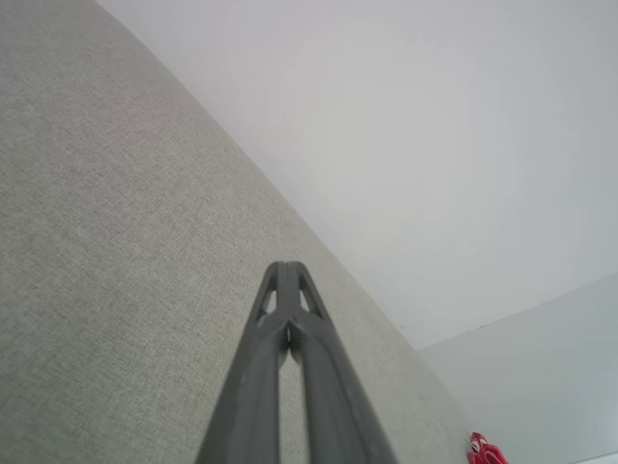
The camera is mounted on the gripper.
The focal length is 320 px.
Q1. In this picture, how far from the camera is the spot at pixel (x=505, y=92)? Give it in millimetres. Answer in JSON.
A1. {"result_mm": 522}

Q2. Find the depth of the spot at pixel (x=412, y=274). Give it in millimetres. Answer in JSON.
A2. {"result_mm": 774}

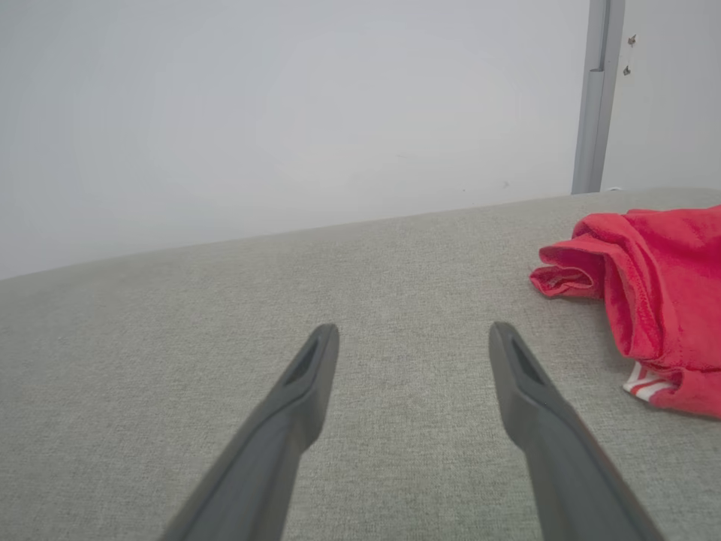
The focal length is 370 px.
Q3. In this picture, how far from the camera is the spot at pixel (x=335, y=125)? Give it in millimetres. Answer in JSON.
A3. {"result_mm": 568}

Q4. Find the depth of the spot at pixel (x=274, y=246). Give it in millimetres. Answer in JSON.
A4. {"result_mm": 428}

